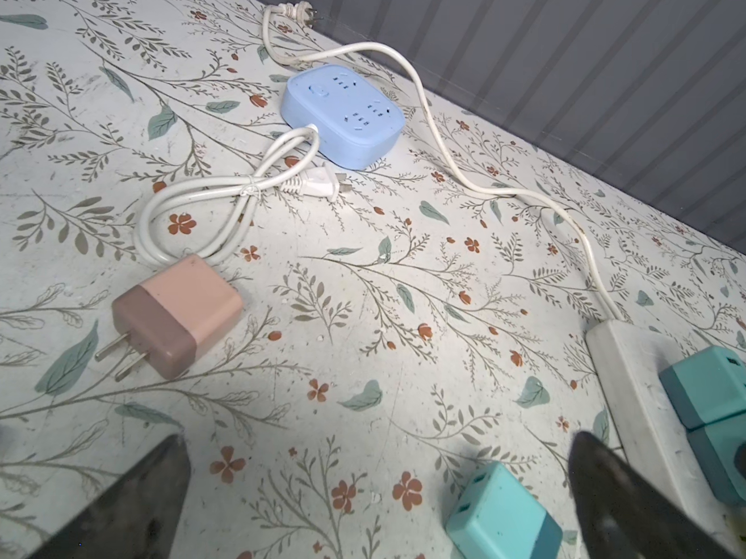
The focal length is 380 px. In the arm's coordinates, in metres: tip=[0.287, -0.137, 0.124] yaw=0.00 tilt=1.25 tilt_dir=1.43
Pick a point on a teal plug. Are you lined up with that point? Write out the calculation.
Teal plug: at (501, 516)
Spot straight below the gripper: (273, 533)
Error right in the picture ≈ 0.106 m
Error up in the picture ≈ 0.007 m
Picture right, in the arm's axes = (cos(yaw), sin(yaw)) = (cos(0.00), sin(0.00)) = (1.000, 0.000)
Picture up, in the arm's axes = (-sin(yaw), cos(yaw)) = (0.000, 1.000)
Move = error right × picture right + error up × picture up = 0.106 × (1.000, 0.000) + 0.007 × (0.000, 1.000) = (0.106, 0.007) m
Target = tip + move = (0.287, -0.137) + (0.106, 0.007) = (0.393, -0.130) m
Length of the move = √(0.106² + 0.007²) = 0.106 m
Lined up (within 0.02 m)? 0.106 ≥ 0.02, so no
